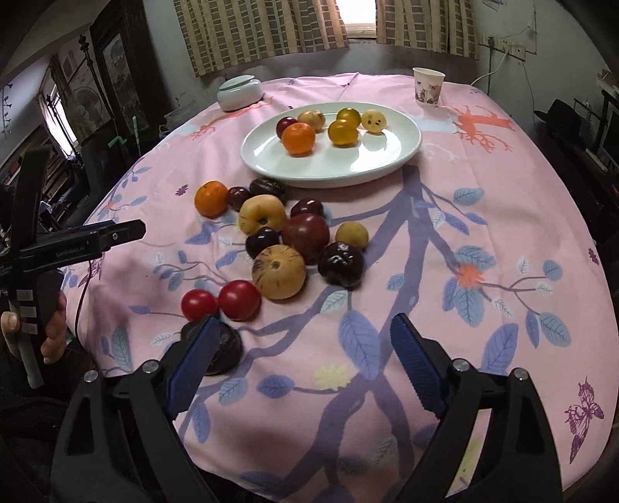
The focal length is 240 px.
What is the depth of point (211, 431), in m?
0.114
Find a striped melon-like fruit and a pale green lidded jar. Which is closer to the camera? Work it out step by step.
Striped melon-like fruit: at (279, 272), depth ≈ 17.2 cm
Pale green lidded jar: at (240, 92), depth ≈ 53.4 cm
Comparison: 17.2 < 53.4
Answer: striped melon-like fruit
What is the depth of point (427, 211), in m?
0.220
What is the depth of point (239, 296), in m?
0.174
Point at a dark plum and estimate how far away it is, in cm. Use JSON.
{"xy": [285, 125], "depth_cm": 32.6}
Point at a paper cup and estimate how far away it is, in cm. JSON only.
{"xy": [428, 86], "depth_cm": 36.1}
